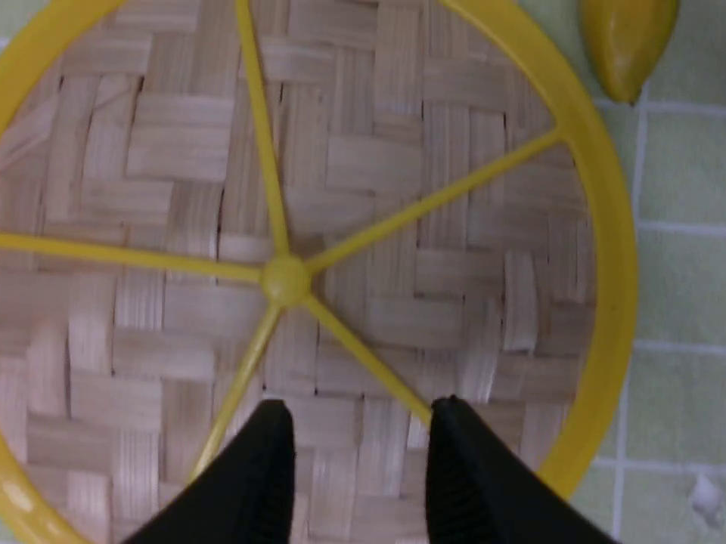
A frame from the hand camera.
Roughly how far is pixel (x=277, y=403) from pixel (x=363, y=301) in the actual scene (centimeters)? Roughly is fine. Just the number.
9

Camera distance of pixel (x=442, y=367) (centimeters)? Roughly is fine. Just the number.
21

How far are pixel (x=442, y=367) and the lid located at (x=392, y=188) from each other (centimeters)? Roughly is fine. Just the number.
6

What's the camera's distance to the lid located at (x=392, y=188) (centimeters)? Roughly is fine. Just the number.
21

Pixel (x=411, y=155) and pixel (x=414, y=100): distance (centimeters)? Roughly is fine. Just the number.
2

